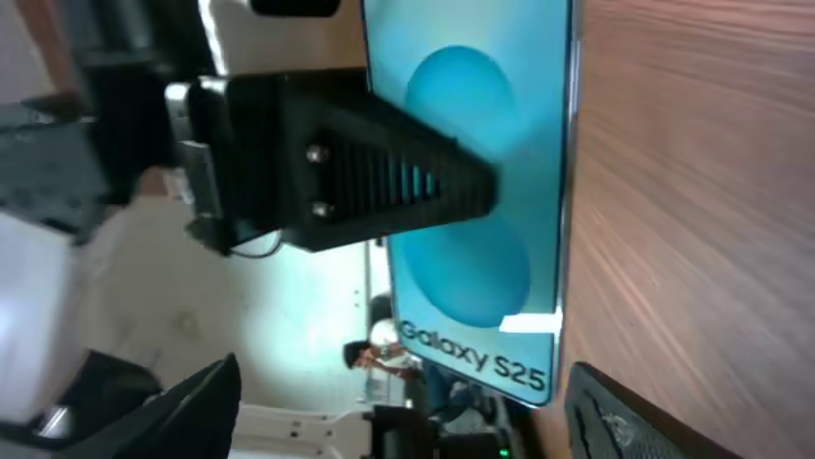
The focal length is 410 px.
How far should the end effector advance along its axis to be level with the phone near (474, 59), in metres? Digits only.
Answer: 0.052
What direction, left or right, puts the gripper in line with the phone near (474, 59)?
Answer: right
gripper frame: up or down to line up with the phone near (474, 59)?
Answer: up
